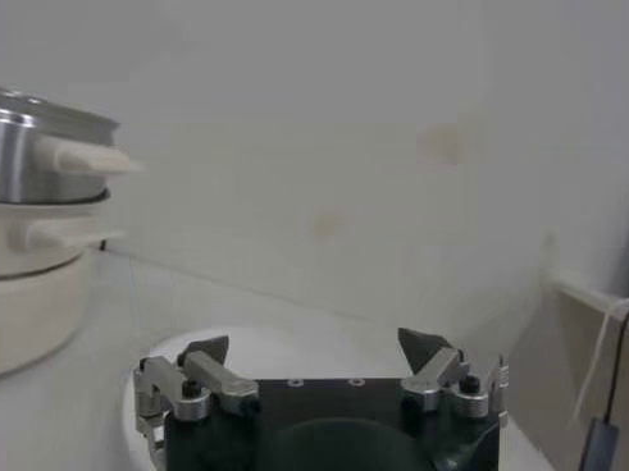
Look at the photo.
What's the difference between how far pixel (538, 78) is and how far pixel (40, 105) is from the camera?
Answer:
38.5 cm.
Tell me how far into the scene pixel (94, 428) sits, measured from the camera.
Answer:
30.9 cm.
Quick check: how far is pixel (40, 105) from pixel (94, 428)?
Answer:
23.8 cm.
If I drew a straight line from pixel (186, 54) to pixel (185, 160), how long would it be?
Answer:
16.5 cm.
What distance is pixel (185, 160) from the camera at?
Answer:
67.2 cm.
